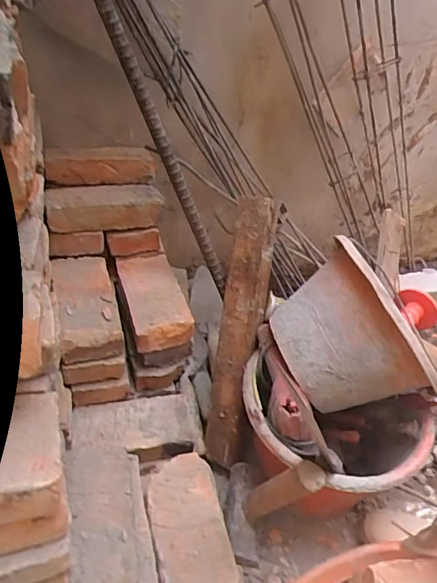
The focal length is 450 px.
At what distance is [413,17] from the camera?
871mm

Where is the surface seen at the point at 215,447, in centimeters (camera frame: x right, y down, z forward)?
(-0.5, 26.2, 76.2)

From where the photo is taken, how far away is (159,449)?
26.81 inches

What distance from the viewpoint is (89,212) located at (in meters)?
0.74

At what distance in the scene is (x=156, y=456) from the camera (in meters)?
0.69

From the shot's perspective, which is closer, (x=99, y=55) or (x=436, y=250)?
(x=99, y=55)

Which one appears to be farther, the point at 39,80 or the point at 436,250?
the point at 436,250

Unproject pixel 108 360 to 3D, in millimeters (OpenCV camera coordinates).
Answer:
(-162, 101, 669)

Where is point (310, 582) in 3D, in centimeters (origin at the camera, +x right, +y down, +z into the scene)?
(12.8, 40.6, 63.6)

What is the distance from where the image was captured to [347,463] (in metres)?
0.73

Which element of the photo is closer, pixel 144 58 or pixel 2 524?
pixel 2 524

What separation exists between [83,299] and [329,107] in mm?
600

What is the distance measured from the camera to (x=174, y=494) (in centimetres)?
61.2

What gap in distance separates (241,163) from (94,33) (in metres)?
0.31

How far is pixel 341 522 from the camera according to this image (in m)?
0.74

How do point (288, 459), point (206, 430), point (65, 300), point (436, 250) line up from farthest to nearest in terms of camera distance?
point (436, 250), point (206, 430), point (65, 300), point (288, 459)

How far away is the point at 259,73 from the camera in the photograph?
881 millimetres

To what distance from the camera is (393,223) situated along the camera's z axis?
41.38 inches

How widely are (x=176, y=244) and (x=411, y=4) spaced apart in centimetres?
66.2

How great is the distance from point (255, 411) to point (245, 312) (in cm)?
16.1

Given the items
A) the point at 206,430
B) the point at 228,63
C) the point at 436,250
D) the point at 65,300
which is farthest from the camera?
the point at 436,250

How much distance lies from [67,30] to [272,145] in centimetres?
47.2

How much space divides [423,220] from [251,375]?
0.86m
